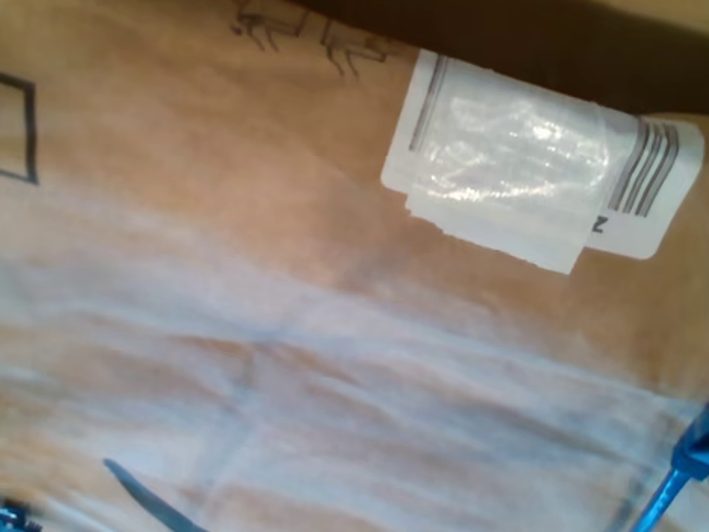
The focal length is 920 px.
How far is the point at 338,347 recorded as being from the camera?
1.056ft

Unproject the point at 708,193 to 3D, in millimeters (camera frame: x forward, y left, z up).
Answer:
(235, -89, 18)

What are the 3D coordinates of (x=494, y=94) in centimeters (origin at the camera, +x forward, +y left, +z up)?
(23.1, -3.5, 4.3)

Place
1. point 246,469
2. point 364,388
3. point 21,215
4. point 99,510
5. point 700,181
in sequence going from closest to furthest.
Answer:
point 700,181
point 21,215
point 364,388
point 246,469
point 99,510

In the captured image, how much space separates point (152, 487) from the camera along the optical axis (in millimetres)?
457

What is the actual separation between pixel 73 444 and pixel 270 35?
284mm

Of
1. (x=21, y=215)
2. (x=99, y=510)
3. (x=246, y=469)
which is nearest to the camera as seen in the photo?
(x=21, y=215)

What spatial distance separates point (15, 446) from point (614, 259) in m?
0.34

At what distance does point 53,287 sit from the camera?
336mm

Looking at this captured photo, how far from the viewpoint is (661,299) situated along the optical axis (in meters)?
0.25

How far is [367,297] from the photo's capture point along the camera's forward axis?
0.27 m

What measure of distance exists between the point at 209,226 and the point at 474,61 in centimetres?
11.6

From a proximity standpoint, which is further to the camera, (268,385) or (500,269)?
(268,385)

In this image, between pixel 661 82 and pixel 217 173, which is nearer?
pixel 217 173

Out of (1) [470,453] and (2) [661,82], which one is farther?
(1) [470,453]

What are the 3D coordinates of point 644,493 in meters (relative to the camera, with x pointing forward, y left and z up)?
(0.351, -0.108, -0.084)

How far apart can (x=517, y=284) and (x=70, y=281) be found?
6.38 inches

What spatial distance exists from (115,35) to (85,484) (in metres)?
0.30

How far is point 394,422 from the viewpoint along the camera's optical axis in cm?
35.7

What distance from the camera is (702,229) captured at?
0.783ft

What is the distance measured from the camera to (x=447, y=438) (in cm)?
35.6

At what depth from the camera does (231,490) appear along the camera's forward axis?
43.6 cm

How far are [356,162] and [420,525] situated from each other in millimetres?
226
